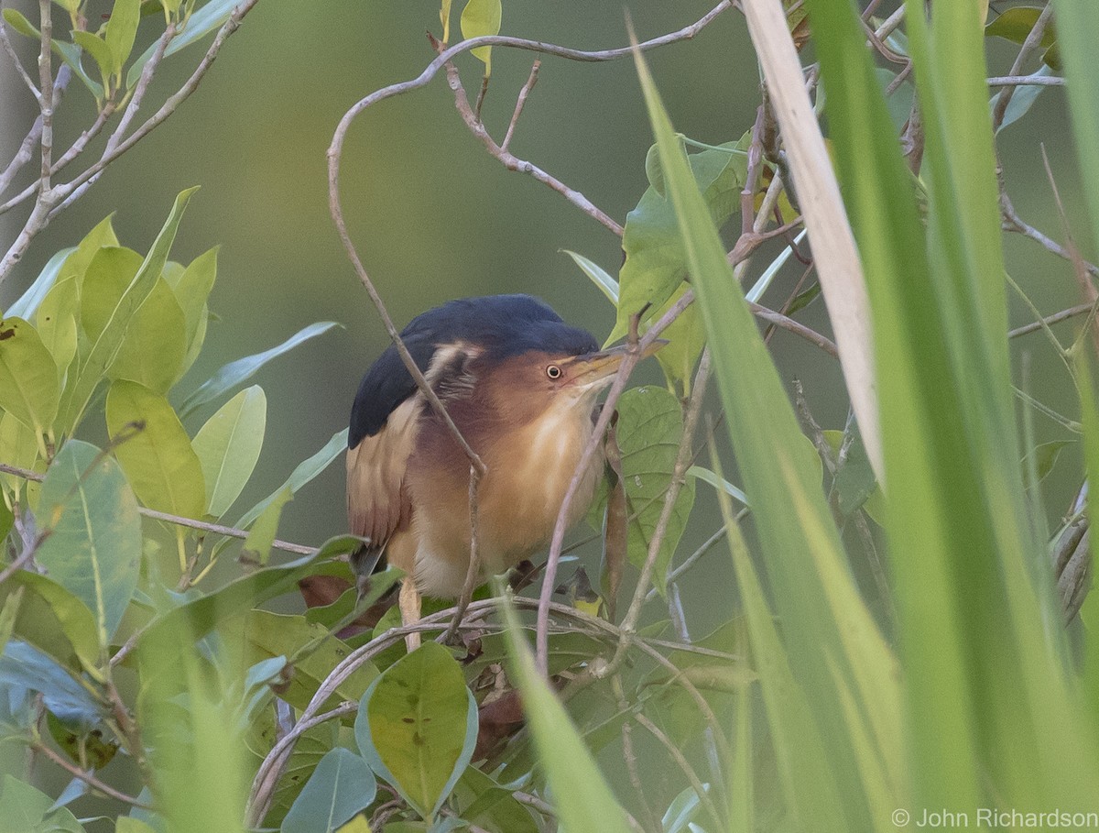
Q: Check: the spot at pixel 521,417 nearer than 110 cm to camera?
A: Yes.
Q: What distance separates the bird from the camera (centimetres)? A rough figure will do. Leave out the unit.
A: 83
Q: Next, the distance between the spot at pixel 521,417 and the spot at pixel 40,386. Measure in centimetres. A rough figure will do. Leave out the unit.
A: 28
